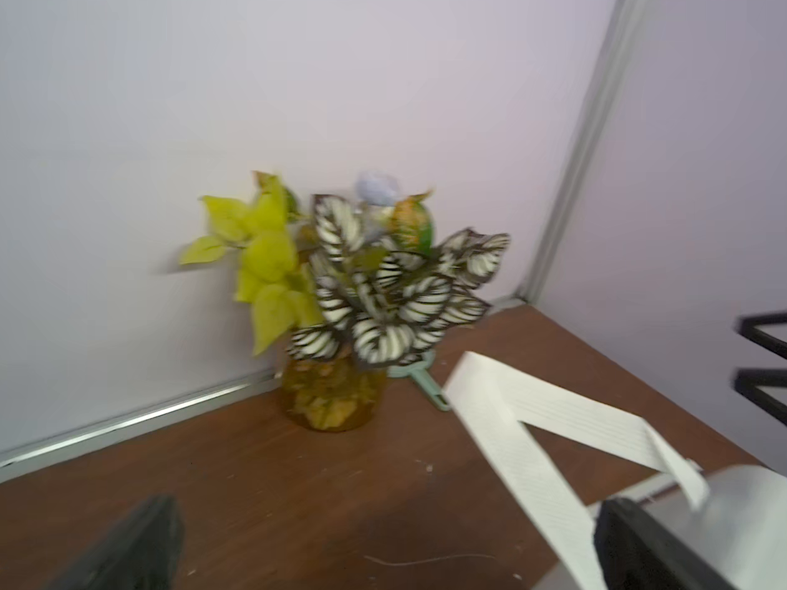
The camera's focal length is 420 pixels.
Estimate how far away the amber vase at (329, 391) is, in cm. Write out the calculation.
Physical span ≈ 13.3 cm
Edge pixels: (281, 401), (386, 381)
Span in pixels = √((386 - 281)² + (401 - 381)²) = 107 px
Distance from the camera = focal length × physical span / span in pixels = 420 × 13.3 / 107 = 52.2 cm
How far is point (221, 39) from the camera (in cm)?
38.0
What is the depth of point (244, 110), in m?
0.417
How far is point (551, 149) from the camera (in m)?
0.754
